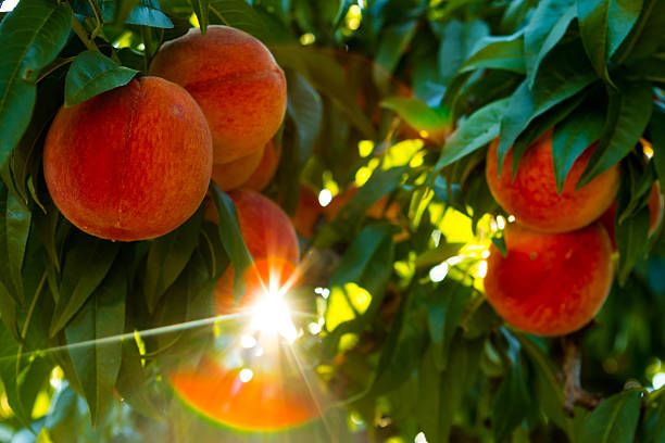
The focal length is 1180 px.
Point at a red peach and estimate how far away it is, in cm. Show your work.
Location: (130, 160)
Opposite edges: (52, 197), (204, 123)
Size in the image = sqrt((204 - 52)^2 + (197 - 123)^2) = 169 px
Real size ≈ 7.4 cm
Distance = focal length * real size / size in the image = 1180 * 7.4 / 169 = 51.7 cm
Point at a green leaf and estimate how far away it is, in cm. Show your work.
Location: (99, 341)
Opposite edges: (92, 421), (118, 263)
Size in the image = sqrt((118 - 92)^2 + (421 - 263)^2) = 160 px
Real size ≈ 7.6 cm
Distance = focal length * real size / size in the image = 1180 * 7.6 / 160 = 56.0 cm
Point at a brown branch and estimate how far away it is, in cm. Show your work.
Location: (575, 376)
Opposite edges: (571, 334), (573, 415)
Size in the image = sqrt((573 - 571)^2 + (415 - 334)^2) = 81 px
Real size ≈ 5.0 cm
Distance = focal length * real size / size in the image = 1180 * 5.0 / 81 = 72.8 cm
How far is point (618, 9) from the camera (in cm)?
59.3
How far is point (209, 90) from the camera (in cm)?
56.7
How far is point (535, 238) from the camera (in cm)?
70.5
